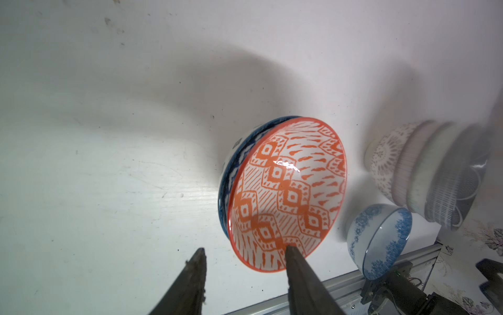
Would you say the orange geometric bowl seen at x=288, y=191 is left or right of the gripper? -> right
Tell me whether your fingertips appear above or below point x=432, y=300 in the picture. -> above
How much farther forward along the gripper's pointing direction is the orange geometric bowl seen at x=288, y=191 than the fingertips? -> 9.2 cm
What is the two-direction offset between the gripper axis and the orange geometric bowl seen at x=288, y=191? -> right by 4.3 cm, then down by 3.1 cm
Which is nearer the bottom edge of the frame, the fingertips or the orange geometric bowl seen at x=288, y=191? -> the fingertips
